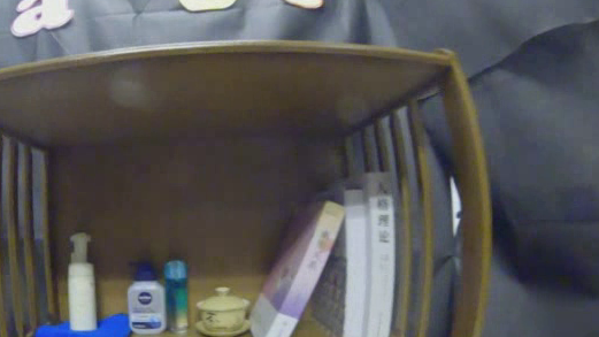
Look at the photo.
camera to the wooden cabinet @ 197,234 distance pls
[A] 101.7 centimeters
[B] 59.7 centimeters
[B]
Tell me how far into the scene the spot at 168,227 sits, measured from the camera.
[A] 58.6 centimeters
[B] 98.1 centimeters
[C] 35.0 centimeters
[D] 20.9 centimeters
[A]
Measure the spot at 120,262 to the spot at 168,227, straight line.
[A] 11.1 centimeters
[B] 5.8 centimeters
[A]
What's the distance between the spot at 62,305 and the wooden cabinet @ 197,234?
[A] 18.3 centimeters
[B] 28.7 centimeters
[B]
distance camera the spot at 377,303
[A] 84.2 centimeters
[B] 47.5 centimeters
[C] 26.8 centimeters
[B]
Is the spot at 62,305 less than 100 centimeters from the camera?
[A] Yes
[B] No
[A]
Based on this photo, what's the distance between the spot at 0,20 and the spot at 124,137?
[A] 241.4 centimeters
[B] 152.0 centimeters
[C] 95.8 centimeters
[C]
